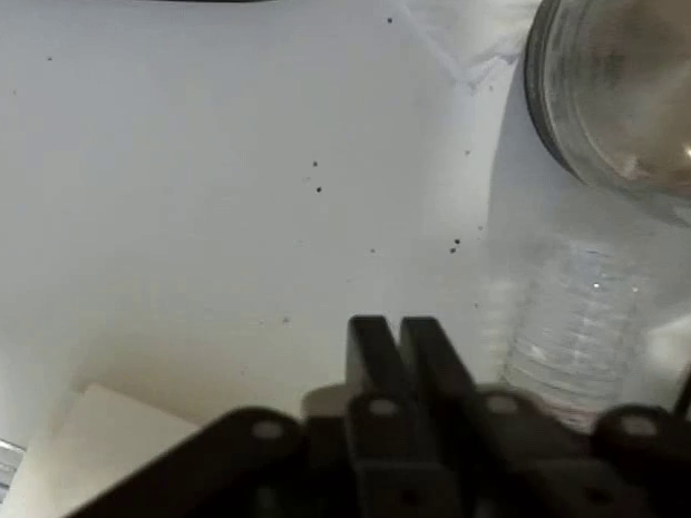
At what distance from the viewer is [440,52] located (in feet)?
1.481

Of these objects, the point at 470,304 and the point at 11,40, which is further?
the point at 470,304

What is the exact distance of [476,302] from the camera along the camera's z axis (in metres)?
0.487

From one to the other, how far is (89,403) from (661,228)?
34.1 centimetres

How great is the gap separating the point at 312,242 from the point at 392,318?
0.066 metres

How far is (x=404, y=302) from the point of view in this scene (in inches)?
19.01

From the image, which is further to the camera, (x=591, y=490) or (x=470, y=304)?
(x=470, y=304)

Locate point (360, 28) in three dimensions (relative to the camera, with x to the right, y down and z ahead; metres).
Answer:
(0.007, -0.123, 0.444)

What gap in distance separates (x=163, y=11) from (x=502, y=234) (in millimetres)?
224

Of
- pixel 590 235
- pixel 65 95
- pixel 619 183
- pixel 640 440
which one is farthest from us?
pixel 590 235

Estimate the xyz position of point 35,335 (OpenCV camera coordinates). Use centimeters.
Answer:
(-18.4, 4.6, 46.7)

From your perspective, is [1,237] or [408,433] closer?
[408,433]

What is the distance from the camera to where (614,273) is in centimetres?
48.9

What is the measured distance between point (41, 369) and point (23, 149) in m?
0.132

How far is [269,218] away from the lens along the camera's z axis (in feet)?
1.520

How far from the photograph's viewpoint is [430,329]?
0.165 meters

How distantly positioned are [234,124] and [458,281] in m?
0.157

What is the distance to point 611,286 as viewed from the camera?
19.23 inches

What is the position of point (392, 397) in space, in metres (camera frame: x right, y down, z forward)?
(0.007, 0.023, 0.134)

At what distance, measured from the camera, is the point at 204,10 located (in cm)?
43.2

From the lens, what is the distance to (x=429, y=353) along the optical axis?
0.156 metres

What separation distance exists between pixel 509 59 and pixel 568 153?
0.068m

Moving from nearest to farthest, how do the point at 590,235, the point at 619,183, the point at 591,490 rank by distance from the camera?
1. the point at 591,490
2. the point at 619,183
3. the point at 590,235
